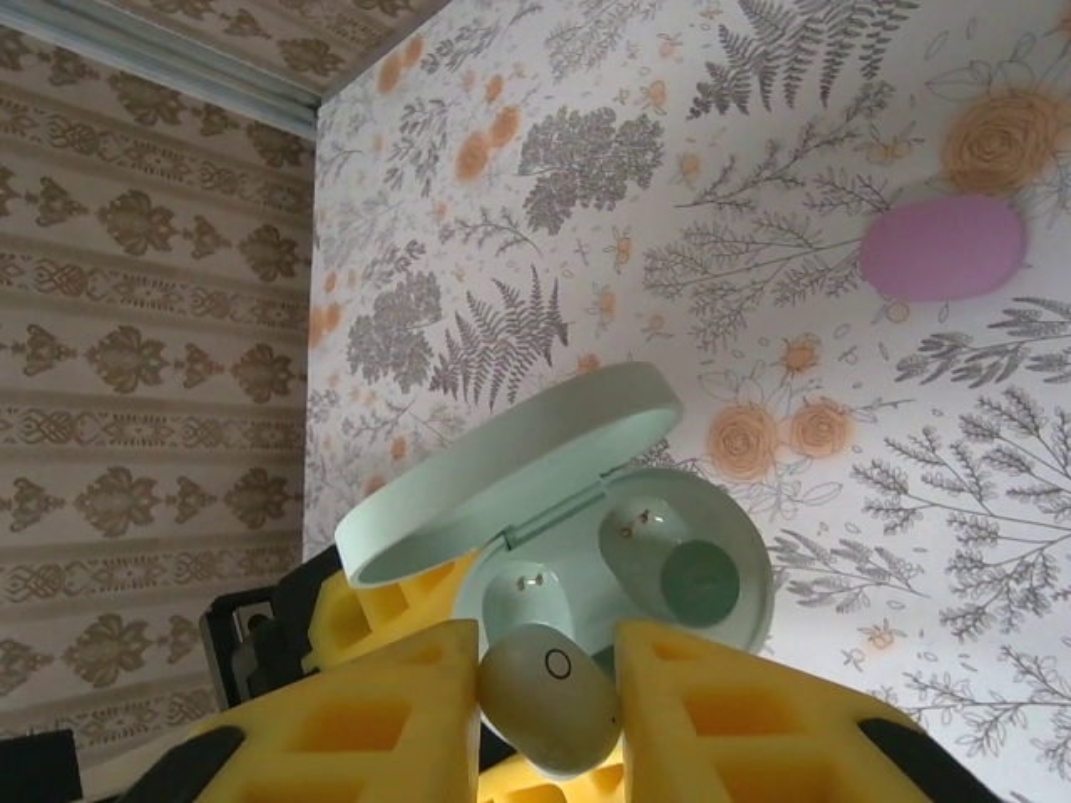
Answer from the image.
Give me the width of the earbud, please. Answer: I'd estimate 20 millimeters.
Which object has the greater depth, the earbud or the empty well? Answer: The empty well, I'd say.
Say how far the earbud at x=551, y=686 is from the empty well at x=532, y=589. Answer: Somewhere around 31 millimeters.
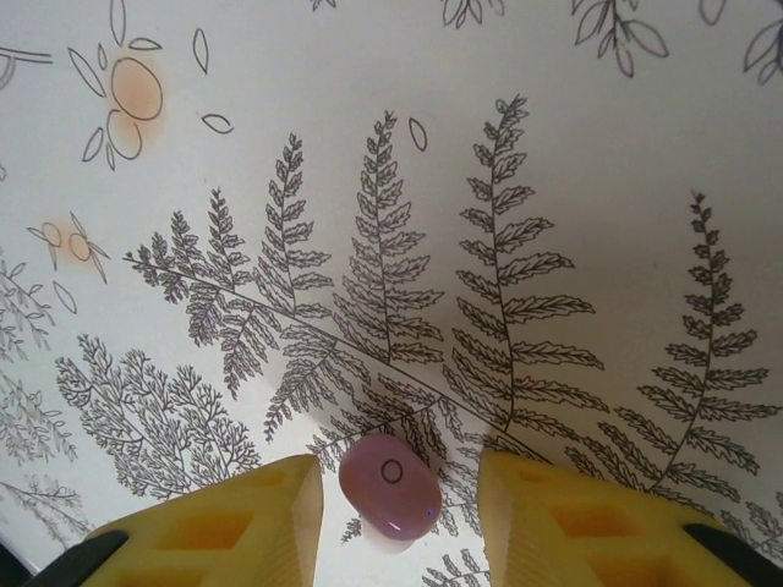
Give me the width of the loose earbud, please. Answer: I'd estimate 22 millimeters.
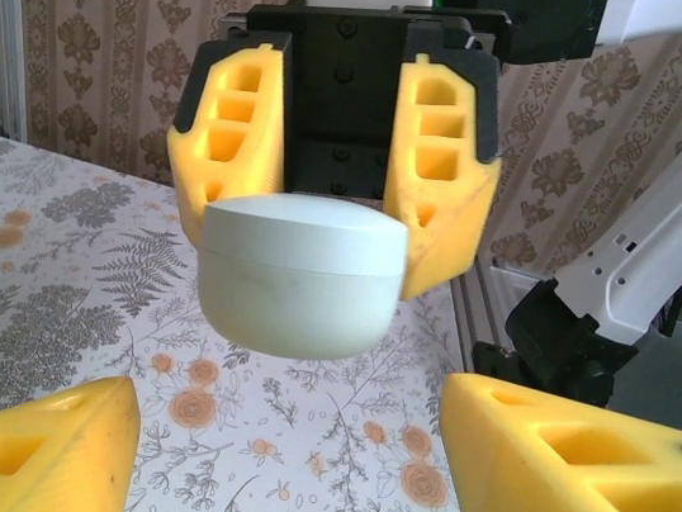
Give me the width of the case, please. Answer: I'd estimate 36 millimeters.
